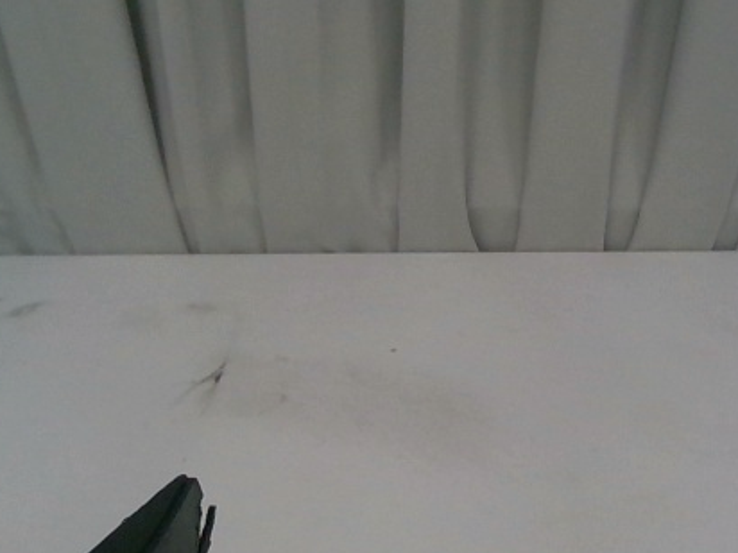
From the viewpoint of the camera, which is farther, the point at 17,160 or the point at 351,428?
the point at 17,160

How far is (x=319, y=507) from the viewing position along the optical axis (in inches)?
17.70

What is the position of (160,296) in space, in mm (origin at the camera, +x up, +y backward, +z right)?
(-20, -691, -199)

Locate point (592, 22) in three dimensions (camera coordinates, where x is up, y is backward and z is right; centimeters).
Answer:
(21.4, -60.3, 18.8)

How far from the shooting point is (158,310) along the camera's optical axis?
0.667m

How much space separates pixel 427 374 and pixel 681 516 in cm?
21.8

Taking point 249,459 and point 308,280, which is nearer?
point 249,459

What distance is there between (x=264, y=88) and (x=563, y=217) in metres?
0.304

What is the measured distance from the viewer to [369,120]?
641 millimetres

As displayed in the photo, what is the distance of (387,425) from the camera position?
1.705ft

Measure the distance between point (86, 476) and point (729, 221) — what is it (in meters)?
0.620

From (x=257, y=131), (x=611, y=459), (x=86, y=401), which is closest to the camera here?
(x=611, y=459)

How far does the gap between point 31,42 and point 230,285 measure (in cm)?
26.6

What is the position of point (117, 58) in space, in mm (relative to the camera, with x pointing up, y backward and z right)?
(189, -639, -217)

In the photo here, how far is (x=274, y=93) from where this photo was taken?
24.69 inches

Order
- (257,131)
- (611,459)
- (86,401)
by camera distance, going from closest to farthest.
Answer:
(611,459) < (86,401) < (257,131)

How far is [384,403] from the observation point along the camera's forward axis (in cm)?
54.1

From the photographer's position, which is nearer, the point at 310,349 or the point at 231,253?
the point at 310,349

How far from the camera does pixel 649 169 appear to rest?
2.134 feet

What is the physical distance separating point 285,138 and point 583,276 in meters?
0.328

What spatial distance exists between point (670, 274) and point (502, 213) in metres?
0.196

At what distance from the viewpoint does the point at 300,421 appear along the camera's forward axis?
52.4cm

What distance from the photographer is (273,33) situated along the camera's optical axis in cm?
60.4
